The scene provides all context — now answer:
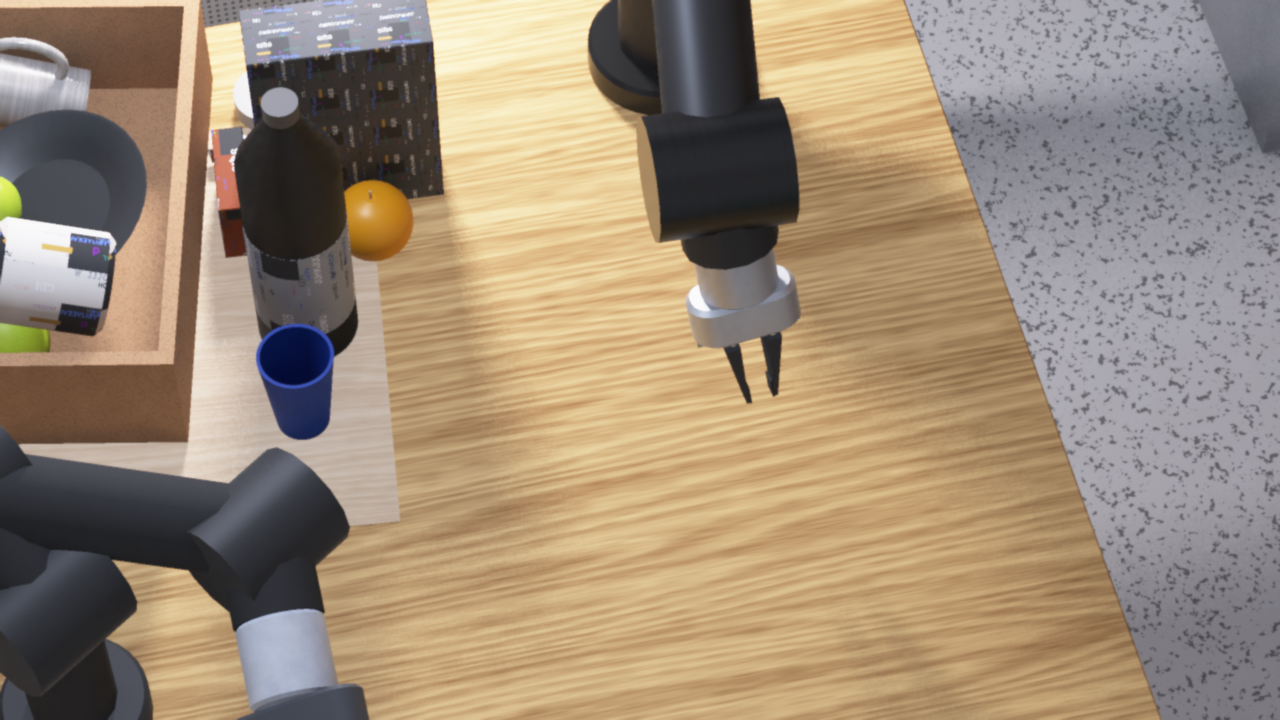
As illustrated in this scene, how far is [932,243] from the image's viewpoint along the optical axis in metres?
2.99

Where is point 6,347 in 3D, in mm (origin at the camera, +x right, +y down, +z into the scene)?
(-537, -11, 2825)

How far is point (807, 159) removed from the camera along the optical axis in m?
3.04

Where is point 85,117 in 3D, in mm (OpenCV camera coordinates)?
(-489, -214, 2940)

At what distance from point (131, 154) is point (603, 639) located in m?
0.60

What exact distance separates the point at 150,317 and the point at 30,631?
19.18 inches

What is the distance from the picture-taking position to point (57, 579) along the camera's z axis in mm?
2528

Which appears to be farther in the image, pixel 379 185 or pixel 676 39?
pixel 379 185

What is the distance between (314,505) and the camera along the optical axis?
255.0 centimetres

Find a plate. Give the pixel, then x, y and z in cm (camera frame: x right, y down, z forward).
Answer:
[75, 171], at (-49.7, -16.6, 293.6)

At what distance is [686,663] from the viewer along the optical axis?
2.75 meters

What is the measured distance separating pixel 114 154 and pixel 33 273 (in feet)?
0.66

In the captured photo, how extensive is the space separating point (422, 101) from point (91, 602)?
1.942 ft

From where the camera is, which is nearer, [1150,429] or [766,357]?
[766,357]

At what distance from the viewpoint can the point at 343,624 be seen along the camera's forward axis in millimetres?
2765

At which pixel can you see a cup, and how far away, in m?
(298, 378), 2.867 m

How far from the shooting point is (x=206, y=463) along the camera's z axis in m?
2.85

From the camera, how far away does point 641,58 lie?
119.95 inches

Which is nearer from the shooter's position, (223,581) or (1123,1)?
(223,581)
